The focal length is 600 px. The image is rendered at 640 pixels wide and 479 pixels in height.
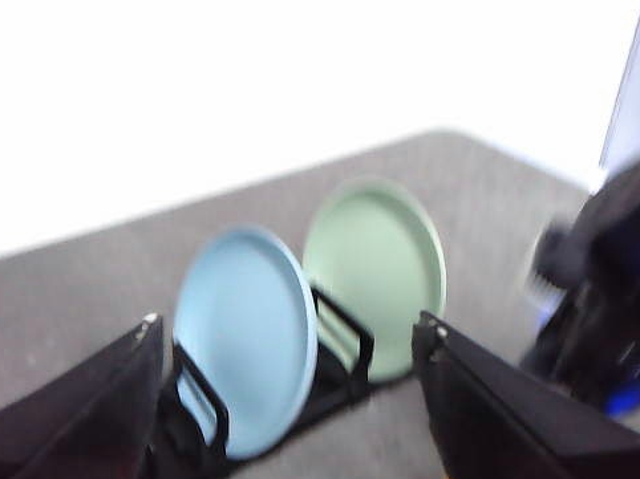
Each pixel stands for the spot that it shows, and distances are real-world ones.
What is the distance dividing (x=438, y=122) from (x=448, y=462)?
45.14 inches

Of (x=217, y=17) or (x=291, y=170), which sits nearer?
(x=217, y=17)

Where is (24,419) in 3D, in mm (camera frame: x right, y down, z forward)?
(-43, 26, 87)

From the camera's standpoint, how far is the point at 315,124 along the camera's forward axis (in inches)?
40.80

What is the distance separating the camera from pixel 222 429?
0.533 metres

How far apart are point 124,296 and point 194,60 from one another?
34.8 centimetres

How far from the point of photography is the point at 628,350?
39.3 cm

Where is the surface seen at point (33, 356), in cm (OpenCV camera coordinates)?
(-31.8, 13.0, 66.5)

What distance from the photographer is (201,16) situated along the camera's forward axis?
0.821 meters

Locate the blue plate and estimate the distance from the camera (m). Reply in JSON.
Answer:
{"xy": [248, 339], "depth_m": 0.580}

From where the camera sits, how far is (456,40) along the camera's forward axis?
112.1cm

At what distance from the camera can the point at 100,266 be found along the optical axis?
0.810m

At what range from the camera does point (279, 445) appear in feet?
1.914

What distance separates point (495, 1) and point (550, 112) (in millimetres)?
393

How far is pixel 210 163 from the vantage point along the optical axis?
95.6 centimetres

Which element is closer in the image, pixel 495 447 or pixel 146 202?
pixel 495 447

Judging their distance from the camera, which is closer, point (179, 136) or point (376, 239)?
point (376, 239)

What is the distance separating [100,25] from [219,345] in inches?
17.53
